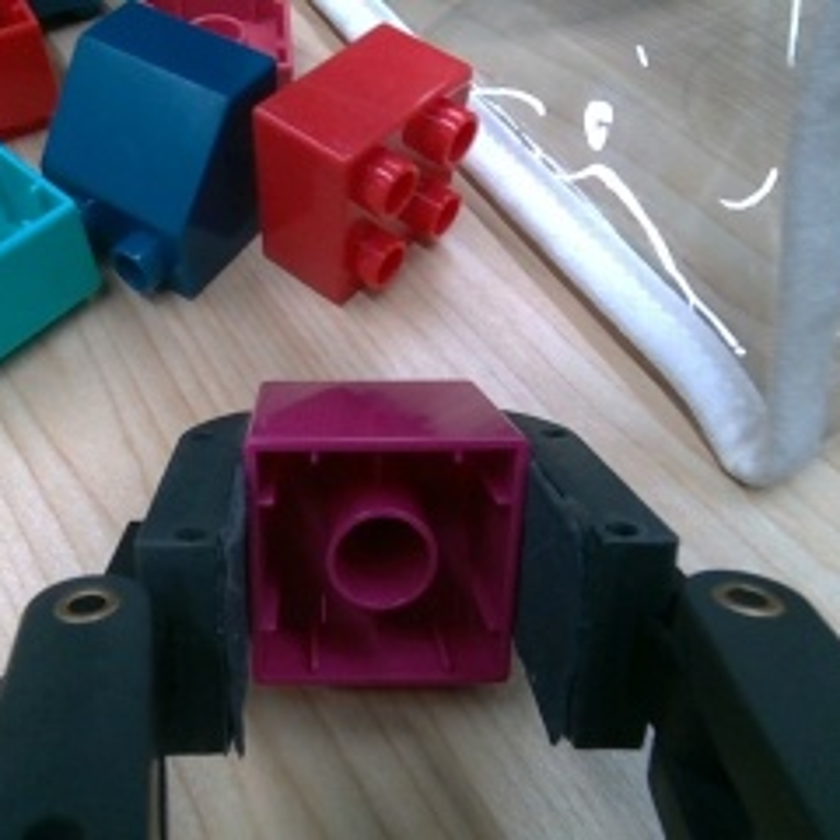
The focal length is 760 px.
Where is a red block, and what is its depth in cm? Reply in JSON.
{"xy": [365, 131], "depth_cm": 11.2}
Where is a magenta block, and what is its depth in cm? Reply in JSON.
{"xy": [386, 463], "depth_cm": 8.4}
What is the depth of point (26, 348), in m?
0.130
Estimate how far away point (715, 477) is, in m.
0.117
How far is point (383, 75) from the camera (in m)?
0.119
